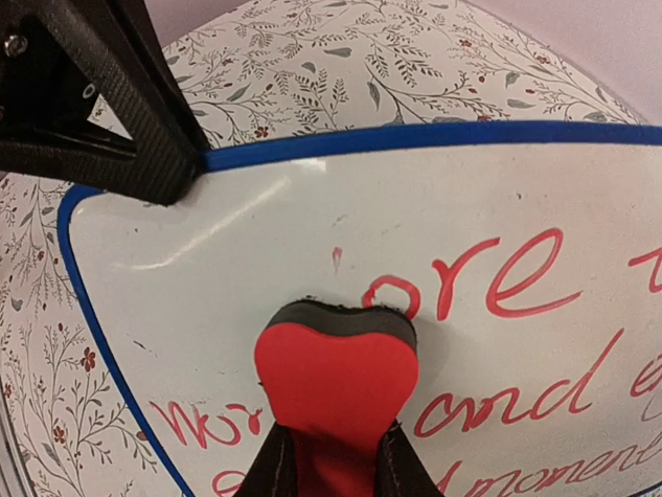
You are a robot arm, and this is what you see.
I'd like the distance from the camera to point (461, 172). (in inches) 3.0 inches
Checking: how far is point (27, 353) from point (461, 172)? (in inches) 15.0 inches
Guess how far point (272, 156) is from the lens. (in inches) 3.1 inches
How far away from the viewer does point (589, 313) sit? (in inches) 3.4 inches
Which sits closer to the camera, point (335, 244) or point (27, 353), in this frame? point (335, 244)
